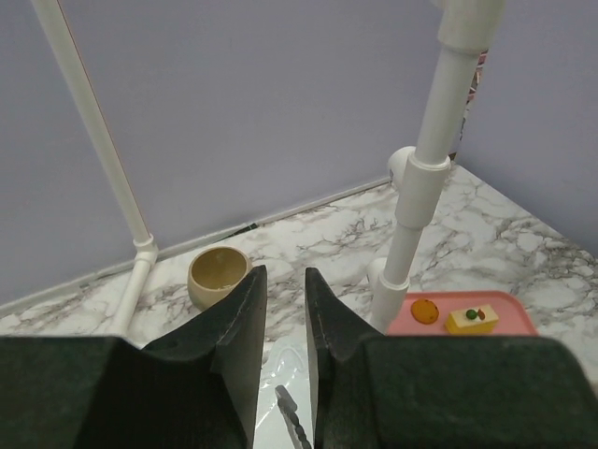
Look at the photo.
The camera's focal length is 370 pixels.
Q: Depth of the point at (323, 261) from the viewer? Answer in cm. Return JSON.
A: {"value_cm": 65.0}
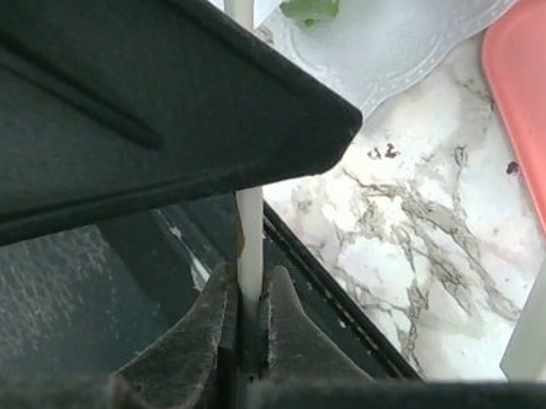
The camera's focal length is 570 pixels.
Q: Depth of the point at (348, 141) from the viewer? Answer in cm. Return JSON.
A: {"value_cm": 10.1}
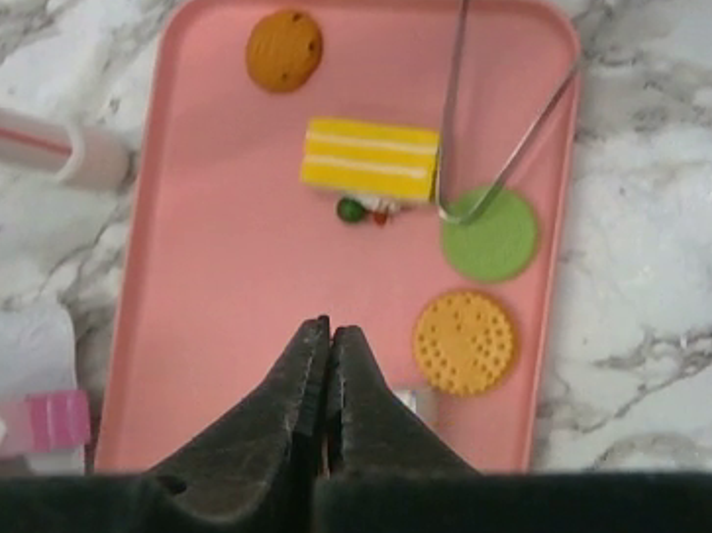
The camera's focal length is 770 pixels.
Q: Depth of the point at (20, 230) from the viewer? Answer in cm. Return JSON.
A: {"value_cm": 44.9}
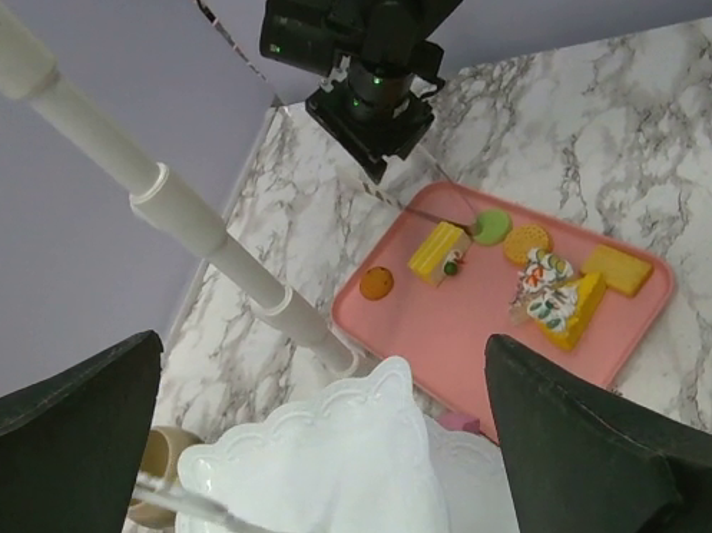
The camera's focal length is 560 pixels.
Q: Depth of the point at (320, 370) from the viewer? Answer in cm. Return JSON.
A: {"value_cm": 63.3}
